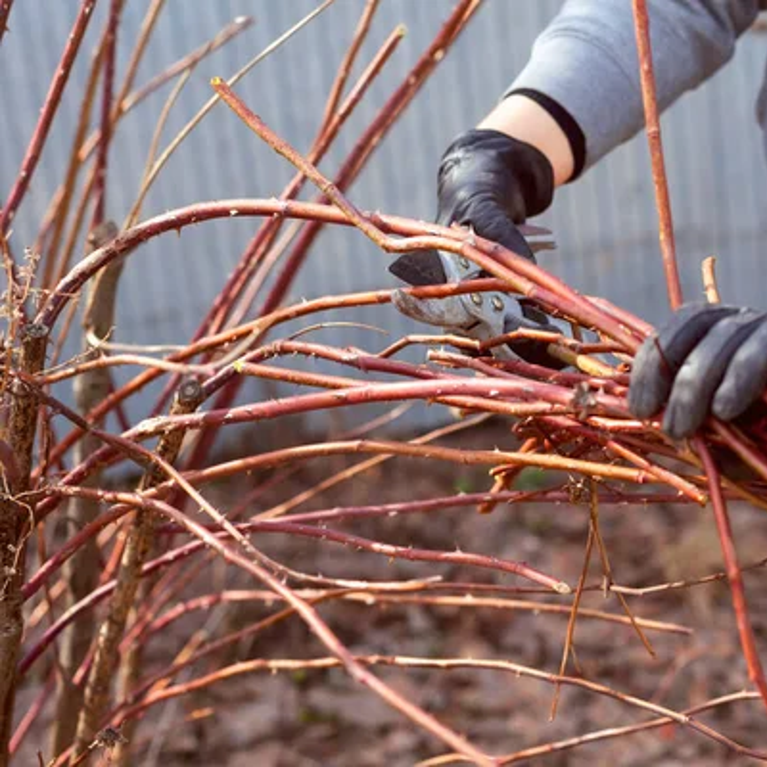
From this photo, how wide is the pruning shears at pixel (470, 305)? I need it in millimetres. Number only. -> 68
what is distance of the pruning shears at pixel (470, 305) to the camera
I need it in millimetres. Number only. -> 1067
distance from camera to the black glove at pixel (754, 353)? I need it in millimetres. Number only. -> 870
